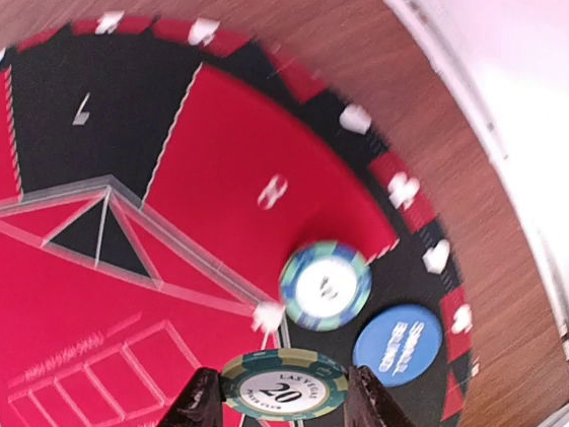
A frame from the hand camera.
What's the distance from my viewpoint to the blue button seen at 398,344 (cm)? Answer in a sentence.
The z-distance from the camera to the blue button seen at 398,344 is 17.0 cm.
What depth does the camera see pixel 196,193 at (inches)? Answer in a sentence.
Along the camera's viewing axis, pixel 196,193 is 6.6 in out.
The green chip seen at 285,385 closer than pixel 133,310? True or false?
true
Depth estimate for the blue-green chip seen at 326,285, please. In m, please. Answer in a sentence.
The blue-green chip seen at 326,285 lies at roughly 0.152 m from the camera.
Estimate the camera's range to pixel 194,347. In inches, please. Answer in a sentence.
Relative to the camera, pixel 194,347 sits at a depth of 6.9 in.
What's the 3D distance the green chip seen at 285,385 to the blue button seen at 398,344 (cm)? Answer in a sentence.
A string stretched from the green chip seen at 285,385 to the blue button seen at 398,344 would measure 10.2 cm.
